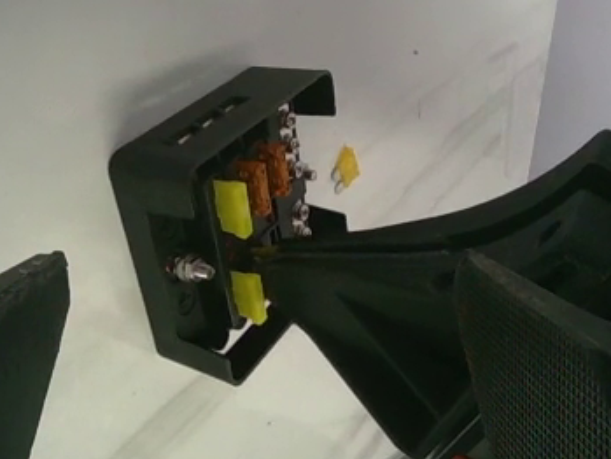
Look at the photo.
**Question:** What distance is the spot at (578,219) from the camera at?
**Answer:** Somewhere near 170 millimeters.

**Question:** Estimate depth: the spot at (179,303).
**Answer:** It's about 231 millimeters away.

**Question:** Please verify whether the lens is less than 300 millimeters from the spot at (526,414). Write 1 for yes and 0 for no.
**Answer:** 1

**Question:** In this image, which is closer: the spot at (77,4) or the spot at (265,21)?
**Answer:** Going with the spot at (77,4).

